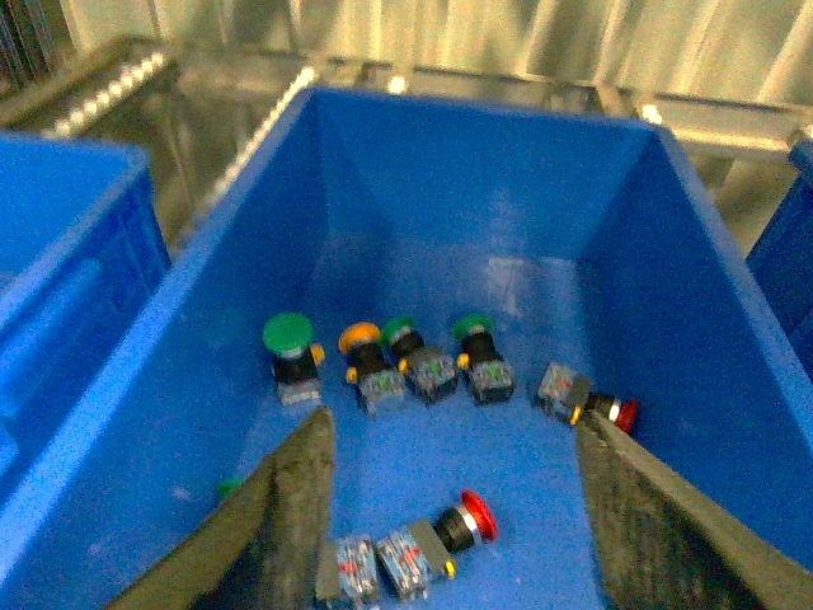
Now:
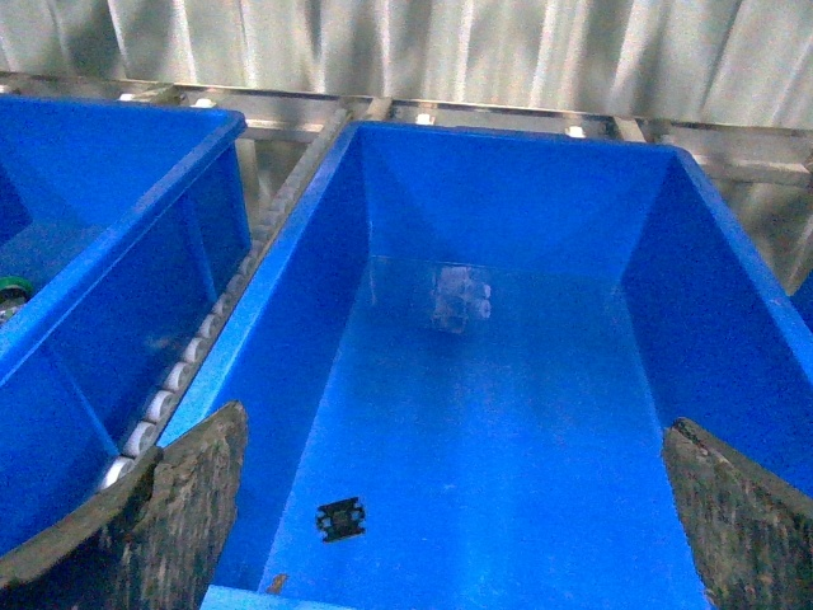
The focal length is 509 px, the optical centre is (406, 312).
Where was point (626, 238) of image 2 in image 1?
[599, 219]
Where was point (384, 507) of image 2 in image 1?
hidden
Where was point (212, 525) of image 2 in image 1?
on the gripper
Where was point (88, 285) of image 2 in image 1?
out of view
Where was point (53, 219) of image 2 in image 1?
out of view
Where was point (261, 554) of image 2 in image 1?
out of view
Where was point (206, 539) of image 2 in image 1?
on the gripper
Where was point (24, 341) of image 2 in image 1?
out of view
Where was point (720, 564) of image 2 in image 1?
on the gripper
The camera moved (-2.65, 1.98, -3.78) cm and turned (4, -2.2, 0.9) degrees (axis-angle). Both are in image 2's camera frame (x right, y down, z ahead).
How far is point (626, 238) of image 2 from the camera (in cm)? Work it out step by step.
In image 1: (599, 219)
Lens distortion: small
Without the rotation = (599, 219) rotated by (-4, 2.2, -0.9) degrees = (618, 251)
Parallax in y = 251 - 238 = 13 px
Pixels from centre = 251 - 312 = -61 px
Depth = (focal length · move down - pixels from centre · move ahead) / parallax = (509 · 1.98 - (-61) · (-3.78)) / 13 = (1007.82 - 230.58) / 13 = 777.24 / 13 = 59.8 cm
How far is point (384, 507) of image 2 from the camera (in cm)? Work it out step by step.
In image 1: hidden, so can't triangulate
Depth by eye ≈ 39.8 cm
